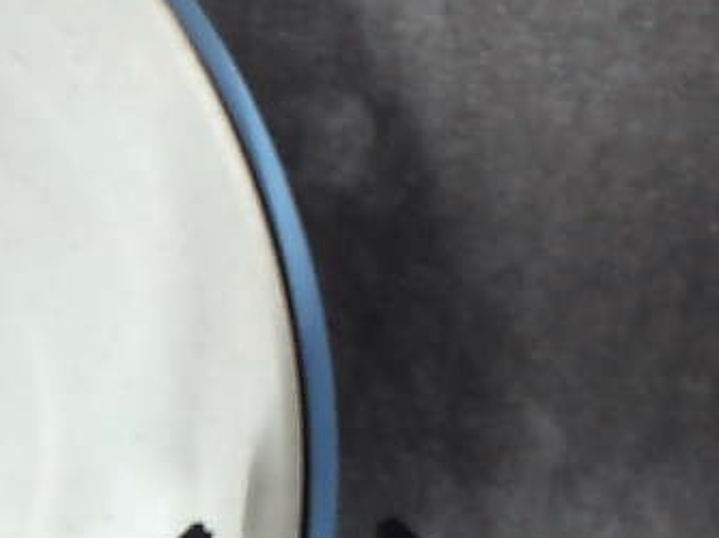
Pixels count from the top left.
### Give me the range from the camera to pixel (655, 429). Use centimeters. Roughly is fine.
~13 cm.

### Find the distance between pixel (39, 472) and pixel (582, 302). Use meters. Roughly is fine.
~0.08 m.

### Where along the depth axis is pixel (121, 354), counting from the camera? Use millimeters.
~137 mm.

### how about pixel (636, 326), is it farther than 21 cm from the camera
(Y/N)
N.

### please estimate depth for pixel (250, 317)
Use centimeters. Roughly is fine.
~12 cm.

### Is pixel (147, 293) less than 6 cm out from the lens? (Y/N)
N.

